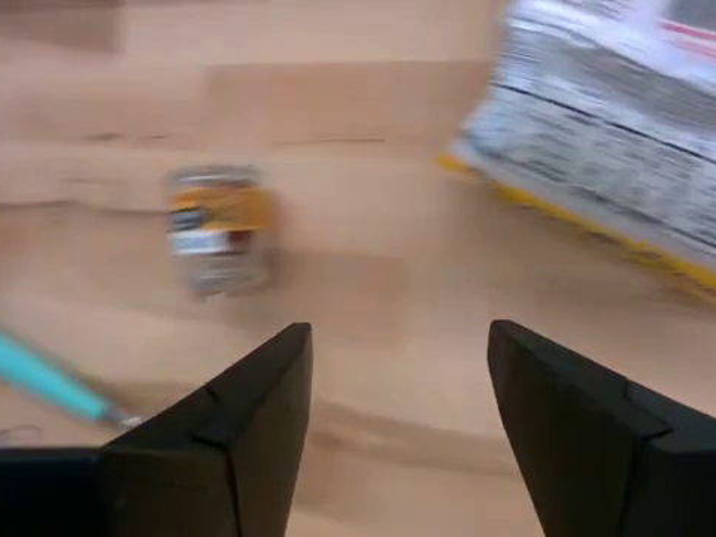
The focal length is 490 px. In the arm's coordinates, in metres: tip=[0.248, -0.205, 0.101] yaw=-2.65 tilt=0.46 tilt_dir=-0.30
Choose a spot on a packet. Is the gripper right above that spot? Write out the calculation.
Packet: at (654, 127)
Going straight down, the gripper lands at: (472, 297)
Offset right in the picture ~ 0.061 m
Offset up in the picture ~ 0.060 m
Picture right, in the arm's axes = (cos(yaw), sin(yaw)) = (cos(-2.65), sin(-2.65)) = (-0.882, -0.472)
Picture up, in the arm's axes = (-sin(yaw), cos(yaw)) = (0.472, -0.882)
Move = offset right * picture right + offset up * picture up = 0.061 * (-0.882, -0.472) + 0.060 * (0.472, -0.882) = (-0.025, -0.082) m
Goal = tip + move = (0.248, -0.205) + (-0.025, -0.082) = (0.223, -0.287) m
Length of the move = sqrt((-0.025)**2 + (-0.082)**2) = 0.086 m
Lined up (within 0.02 m)? 0.086 >= 0.02, so no
